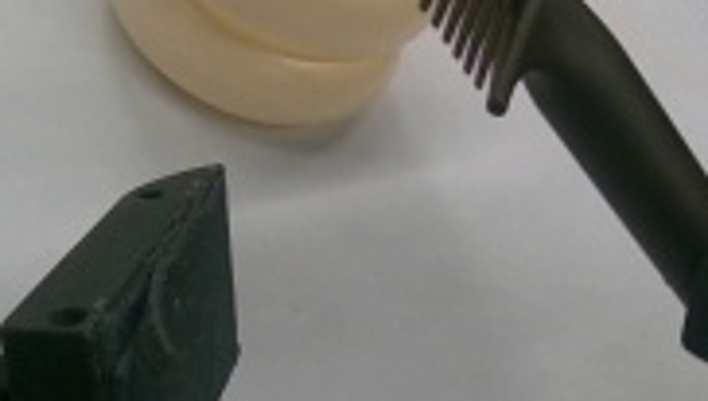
1. The surface at (643,223) is how far from the surface at (196,305)?
A) 3.8 inches
B) 6.8 inches
C) 1.2 inches
D) 2.2 inches
A
2. Tell me which of the surface at (488,212) and the surface at (317,325) is more distant from the lens.
A) the surface at (317,325)
B) the surface at (488,212)
B
3. depth check: the surface at (604,258) vs the surface at (212,200), which is farther
A) the surface at (212,200)
B) the surface at (604,258)
B
